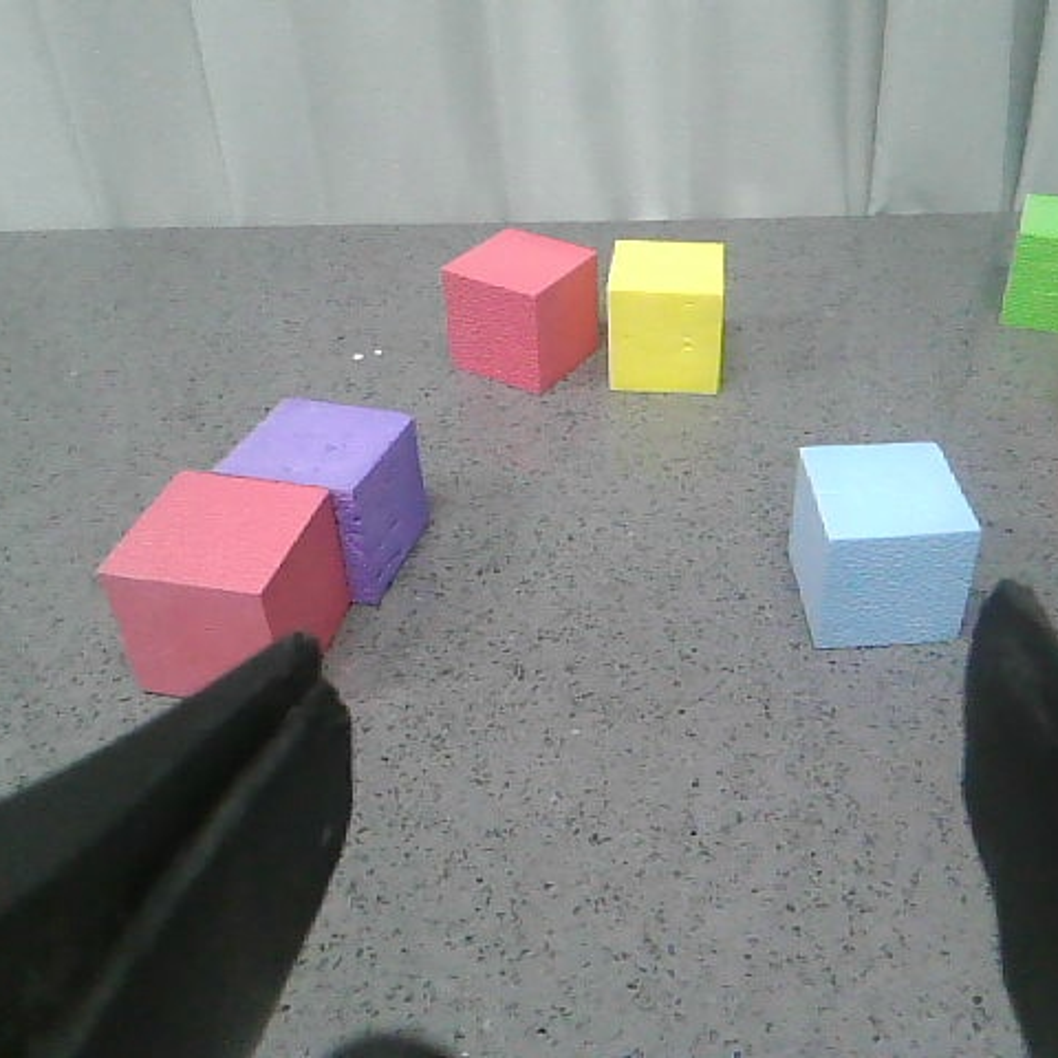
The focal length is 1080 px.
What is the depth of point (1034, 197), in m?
0.666
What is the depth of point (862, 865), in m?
0.359
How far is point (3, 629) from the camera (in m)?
0.438
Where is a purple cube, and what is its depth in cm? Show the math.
Position in the image: (344, 450)
Opposite edges: (276, 409), (414, 538)
Size in pixels = √((414 − 276)² + (538 − 409)²) = 189 px
Physical size ≈ 7.9 cm
Depth = focal length × physical size / size in pixels = 1080 × 7.9 / 189 = 45.1 cm
